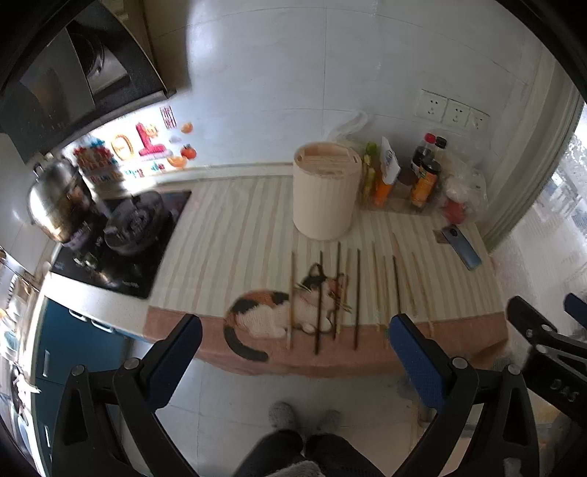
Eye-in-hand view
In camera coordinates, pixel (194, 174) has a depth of 0.707 m.
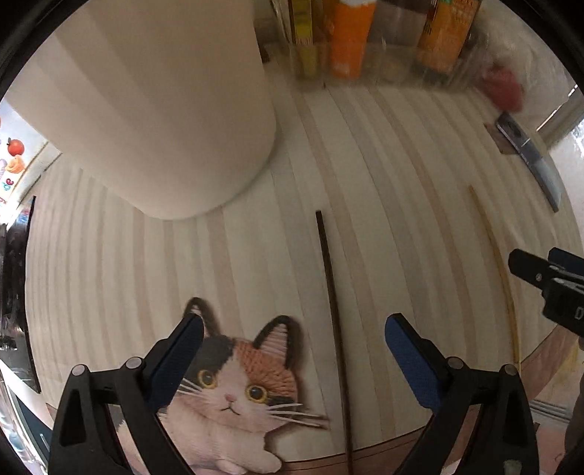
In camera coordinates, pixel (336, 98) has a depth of 0.228 m.
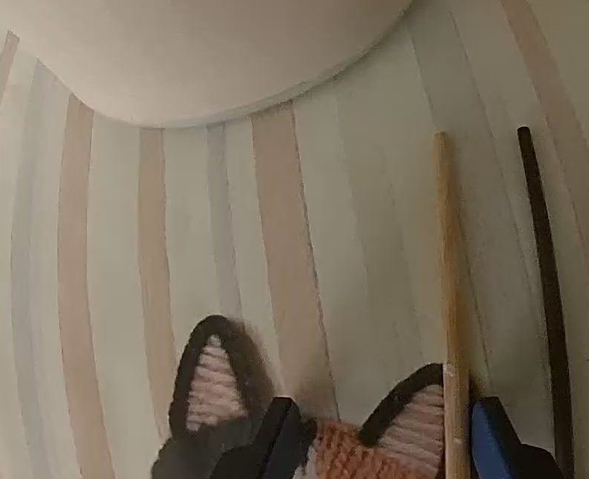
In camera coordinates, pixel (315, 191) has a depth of 0.160 m.
